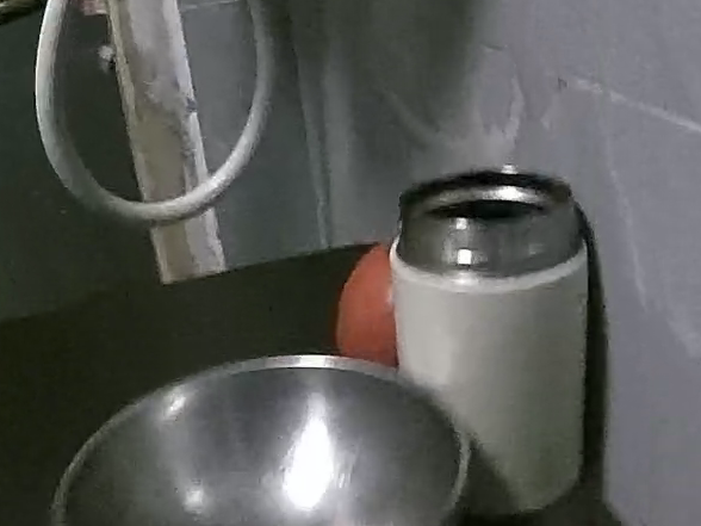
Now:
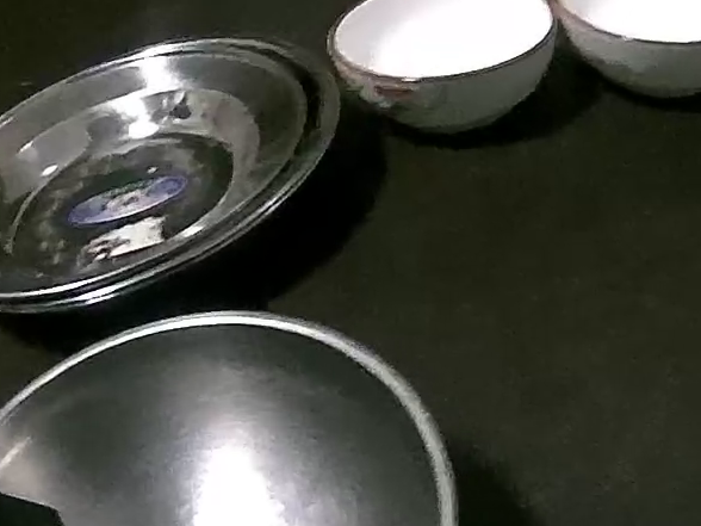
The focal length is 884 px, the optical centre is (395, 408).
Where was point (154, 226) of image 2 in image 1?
out of view
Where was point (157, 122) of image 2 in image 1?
out of view
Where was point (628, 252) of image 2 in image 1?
out of view
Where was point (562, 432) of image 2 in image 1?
out of view
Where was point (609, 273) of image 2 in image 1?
out of view
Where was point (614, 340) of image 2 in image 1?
out of view
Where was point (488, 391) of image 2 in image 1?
out of view
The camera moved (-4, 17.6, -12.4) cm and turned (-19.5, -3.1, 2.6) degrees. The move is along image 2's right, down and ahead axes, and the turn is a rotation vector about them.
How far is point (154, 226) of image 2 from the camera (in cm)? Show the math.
In image 1: out of view, so can't triangulate
Estimated depth ≈ 31.5 cm
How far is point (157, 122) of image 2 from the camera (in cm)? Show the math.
In image 1: out of view, so can't triangulate
Estimated depth ≈ 35.5 cm
